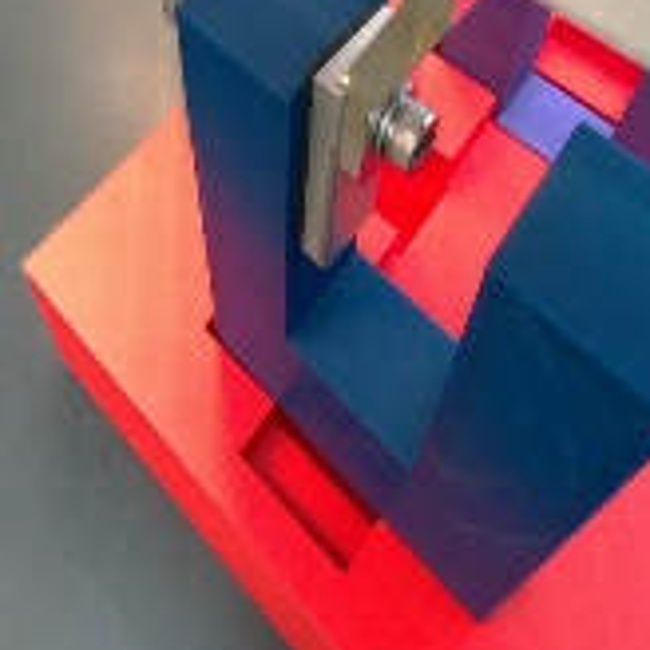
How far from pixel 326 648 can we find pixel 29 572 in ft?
0.383

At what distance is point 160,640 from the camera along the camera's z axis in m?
0.215

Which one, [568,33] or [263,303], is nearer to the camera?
[263,303]

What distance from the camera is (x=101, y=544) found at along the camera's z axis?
22.5 cm

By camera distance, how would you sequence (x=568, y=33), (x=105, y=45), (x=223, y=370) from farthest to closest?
(x=105, y=45)
(x=568, y=33)
(x=223, y=370)

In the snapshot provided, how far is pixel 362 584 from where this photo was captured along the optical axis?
0.176 metres

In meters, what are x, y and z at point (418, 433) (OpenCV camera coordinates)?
(0.023, 0.021, 0.164)

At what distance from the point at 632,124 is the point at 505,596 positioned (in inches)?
5.43

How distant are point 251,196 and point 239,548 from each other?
9.1 cm

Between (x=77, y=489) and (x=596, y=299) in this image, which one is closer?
(x=596, y=299)

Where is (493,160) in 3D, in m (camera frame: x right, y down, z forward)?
(0.066, -0.049, 0.255)

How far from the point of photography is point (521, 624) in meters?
0.176

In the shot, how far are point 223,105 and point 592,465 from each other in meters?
0.085

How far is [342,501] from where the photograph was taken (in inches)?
7.65

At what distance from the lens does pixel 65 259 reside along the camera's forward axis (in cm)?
20.9

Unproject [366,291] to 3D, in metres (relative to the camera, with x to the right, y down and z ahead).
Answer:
(0.011, -0.007, 0.180)

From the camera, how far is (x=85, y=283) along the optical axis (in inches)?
8.12

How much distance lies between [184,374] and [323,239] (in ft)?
0.251

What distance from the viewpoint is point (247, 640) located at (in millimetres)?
218

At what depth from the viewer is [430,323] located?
177 mm

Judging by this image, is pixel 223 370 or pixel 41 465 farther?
pixel 41 465

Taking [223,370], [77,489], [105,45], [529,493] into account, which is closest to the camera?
[529,493]

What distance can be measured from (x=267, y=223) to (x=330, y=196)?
18 millimetres
